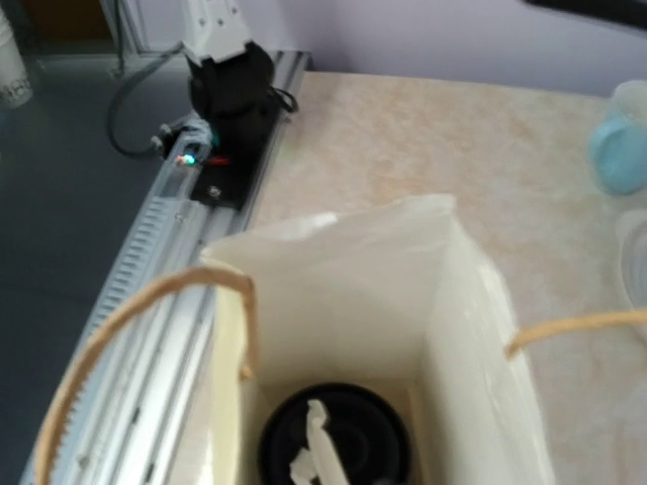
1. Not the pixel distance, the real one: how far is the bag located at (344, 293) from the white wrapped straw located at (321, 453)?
83 millimetres
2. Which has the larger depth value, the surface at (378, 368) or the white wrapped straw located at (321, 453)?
the surface at (378, 368)
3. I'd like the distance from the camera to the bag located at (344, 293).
265 millimetres
